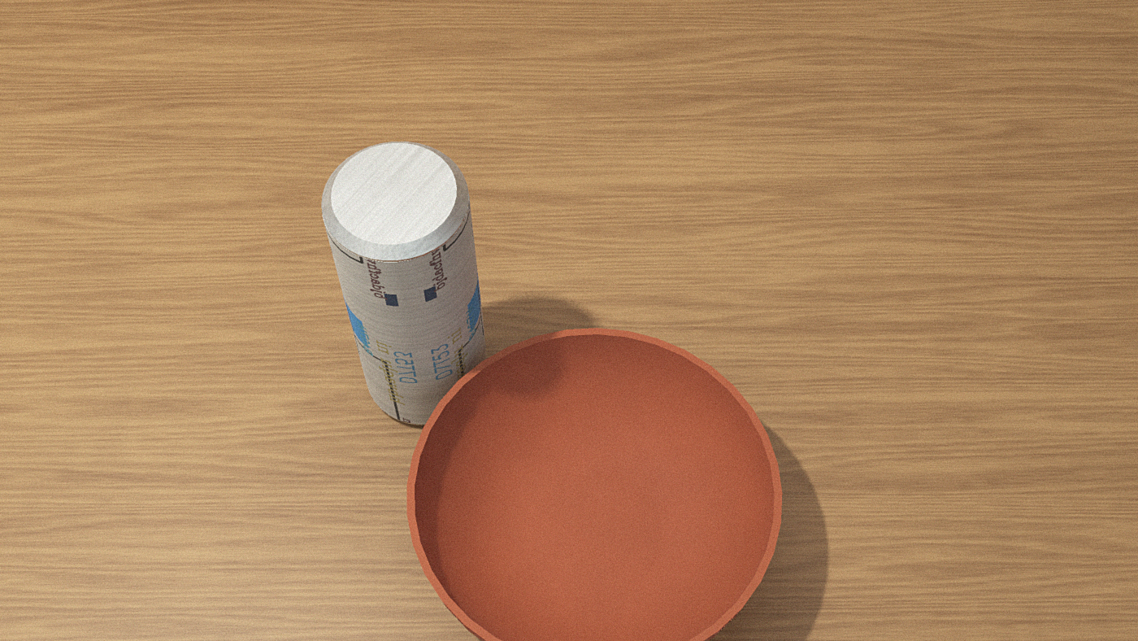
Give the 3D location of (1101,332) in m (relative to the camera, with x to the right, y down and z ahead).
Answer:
(0.236, 0.005, 0.637)

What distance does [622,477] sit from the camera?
597 millimetres

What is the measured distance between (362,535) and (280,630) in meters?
0.050

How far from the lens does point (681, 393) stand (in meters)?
0.591

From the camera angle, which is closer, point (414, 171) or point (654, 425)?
point (414, 171)

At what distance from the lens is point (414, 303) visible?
0.528 metres

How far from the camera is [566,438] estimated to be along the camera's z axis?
603 mm

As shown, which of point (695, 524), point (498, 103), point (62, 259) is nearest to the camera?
point (695, 524)

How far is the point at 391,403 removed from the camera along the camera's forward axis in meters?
0.600

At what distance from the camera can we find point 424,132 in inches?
27.48

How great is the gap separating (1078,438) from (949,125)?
0.173 m

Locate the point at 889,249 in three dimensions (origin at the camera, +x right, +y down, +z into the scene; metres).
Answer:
(0.148, -0.033, 0.660)

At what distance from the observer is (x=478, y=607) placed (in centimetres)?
55.1

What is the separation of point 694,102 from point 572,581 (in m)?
0.257

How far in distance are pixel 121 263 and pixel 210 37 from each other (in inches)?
5.51

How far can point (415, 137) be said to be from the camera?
0.696 meters

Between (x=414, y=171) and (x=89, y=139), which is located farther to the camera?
(x=89, y=139)
